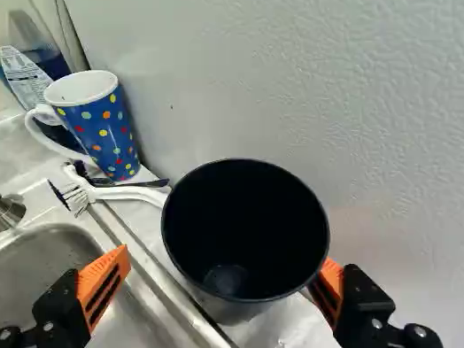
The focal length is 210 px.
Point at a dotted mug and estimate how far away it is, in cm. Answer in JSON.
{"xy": [84, 103], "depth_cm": 24.1}
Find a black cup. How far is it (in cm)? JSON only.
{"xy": [246, 231], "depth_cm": 18.9}
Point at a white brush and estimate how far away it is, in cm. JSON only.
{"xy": [76, 194], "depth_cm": 29.4}
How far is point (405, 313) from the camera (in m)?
0.156
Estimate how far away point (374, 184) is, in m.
0.121
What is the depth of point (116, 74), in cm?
28.1
